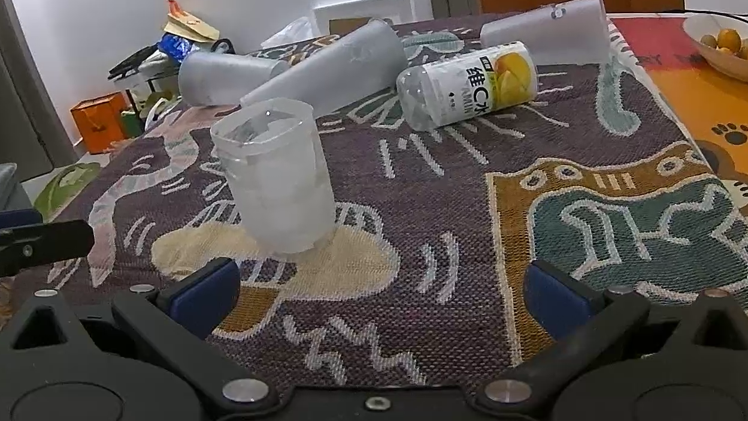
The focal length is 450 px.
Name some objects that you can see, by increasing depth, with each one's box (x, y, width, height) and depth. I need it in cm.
- clear plastic cup: [210, 99, 125, 156]; 26.1 cm
- plastic bottle: [396, 43, 142, 89]; 39.3 cm
- orange fruit: [717, 29, 25, 25]; 43.1 cm
- clear plastic cup: [241, 20, 166, 98]; 48.2 cm
- clear plastic cup: [178, 51, 111, 55]; 56.8 cm
- orange box: [71, 92, 57, 62]; 230.1 cm

